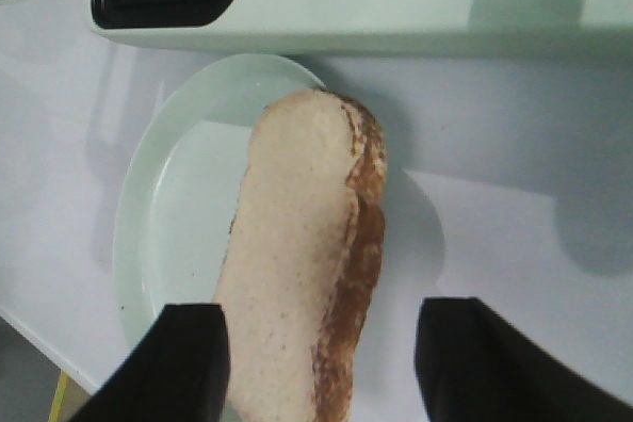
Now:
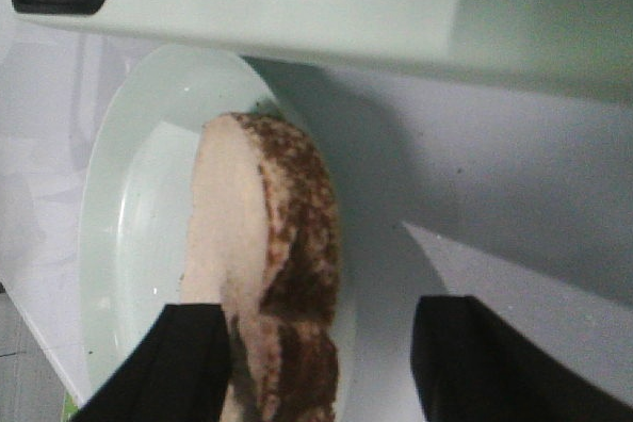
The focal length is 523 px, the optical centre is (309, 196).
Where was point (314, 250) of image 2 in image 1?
[374, 152]
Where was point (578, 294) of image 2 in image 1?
[513, 188]
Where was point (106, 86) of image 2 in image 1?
[133, 102]
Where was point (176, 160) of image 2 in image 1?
[214, 148]
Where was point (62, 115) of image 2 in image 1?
[76, 129]
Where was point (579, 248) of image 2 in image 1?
[513, 163]
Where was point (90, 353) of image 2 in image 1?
[121, 308]
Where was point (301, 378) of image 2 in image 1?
[367, 222]
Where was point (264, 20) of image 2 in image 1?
[356, 22]
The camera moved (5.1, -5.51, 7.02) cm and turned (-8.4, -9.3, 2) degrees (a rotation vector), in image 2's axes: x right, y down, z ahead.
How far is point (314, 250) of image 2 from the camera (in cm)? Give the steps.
In image 1: (374, 152)
Lens distortion: small
Without the rotation = (374, 152) rotated by (8.4, 9.3, -2) degrees = (463, 66)
Shift in y = 66 − 250 = -184 px
Pixels from centre = 66 − 196 = -130 px
Depth = (focal length × move down − pixels from centre × move ahead) ÷ shift = (523 × (-5.51) − (-130) × 7.02) ÷ (-184) = (-2881.73 − (-912.6)) ÷ (-184) = -1969.13 ÷ (-184) = 10.7 cm
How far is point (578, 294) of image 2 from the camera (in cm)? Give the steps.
In image 1: (513, 188)
Lens distortion: small
Without the rotation = (513, 188) rotated by (8.4, 9.3, -2) degrees = (621, 97)
Shift in y = 97 − 294 = -197 px
Pixels from centre = 97 − 196 = -99 px
Depth = (focal length × move down − pixels from centre × move ahead) ÷ shift = (523 × (-5.51) − (-99) × 7.02) ÷ (-197) = (-2881.73 − (-694.98)) ÷ (-197) = -2186.75 ÷ (-197) = 11.1 cm
